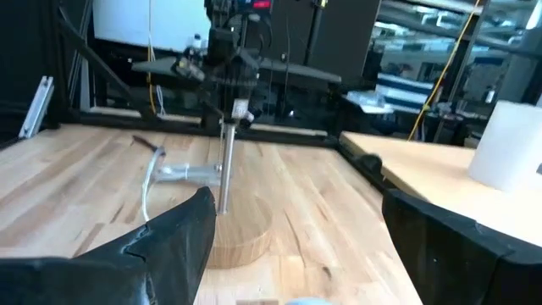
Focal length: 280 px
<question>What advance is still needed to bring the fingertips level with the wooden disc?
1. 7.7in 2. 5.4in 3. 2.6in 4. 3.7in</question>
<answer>1</answer>
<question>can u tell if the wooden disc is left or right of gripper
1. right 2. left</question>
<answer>2</answer>
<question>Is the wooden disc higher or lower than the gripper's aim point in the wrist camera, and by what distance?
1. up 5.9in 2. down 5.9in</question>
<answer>2</answer>
